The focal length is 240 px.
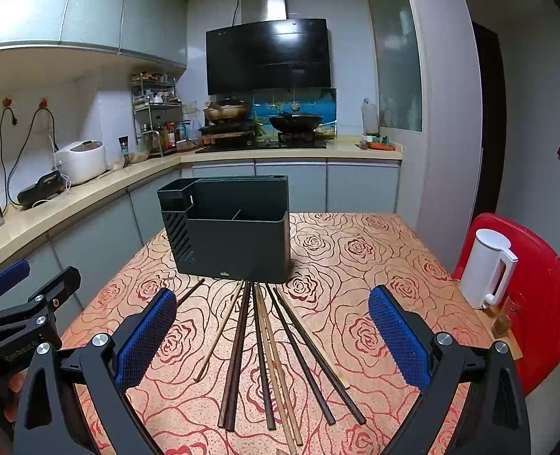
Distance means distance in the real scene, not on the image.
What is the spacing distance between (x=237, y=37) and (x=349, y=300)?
5.571ft

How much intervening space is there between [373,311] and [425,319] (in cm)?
25.8

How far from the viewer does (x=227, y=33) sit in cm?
121.1

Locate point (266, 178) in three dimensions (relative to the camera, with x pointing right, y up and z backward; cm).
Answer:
(-2.1, 7.6, -36.6)

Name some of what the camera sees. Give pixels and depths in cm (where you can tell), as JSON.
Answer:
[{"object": "white kettle", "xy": [488, 268]}, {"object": "rose-patterned table", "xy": [371, 249], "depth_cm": 46.7}, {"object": "red stool", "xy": [546, 299]}, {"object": "dark grey utensil holder", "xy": [232, 237], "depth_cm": 36.1}]

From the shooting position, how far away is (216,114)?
4.110ft

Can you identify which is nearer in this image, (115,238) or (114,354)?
(114,354)

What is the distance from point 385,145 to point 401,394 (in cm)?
119.2

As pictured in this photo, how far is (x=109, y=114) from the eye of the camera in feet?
3.315

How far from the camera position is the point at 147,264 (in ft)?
1.459

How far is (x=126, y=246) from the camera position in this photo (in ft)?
2.754

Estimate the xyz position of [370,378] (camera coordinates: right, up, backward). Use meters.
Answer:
(0.102, -0.170, -0.215)

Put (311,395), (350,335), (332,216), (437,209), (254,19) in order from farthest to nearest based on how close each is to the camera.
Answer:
1. (254,19)
2. (437,209)
3. (332,216)
4. (350,335)
5. (311,395)

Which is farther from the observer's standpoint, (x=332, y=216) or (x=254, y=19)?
(x=254, y=19)

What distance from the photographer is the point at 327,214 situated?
63.0 cm

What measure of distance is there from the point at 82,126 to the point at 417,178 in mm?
1810

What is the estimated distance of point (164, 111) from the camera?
1.392m

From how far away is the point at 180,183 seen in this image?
0.413m
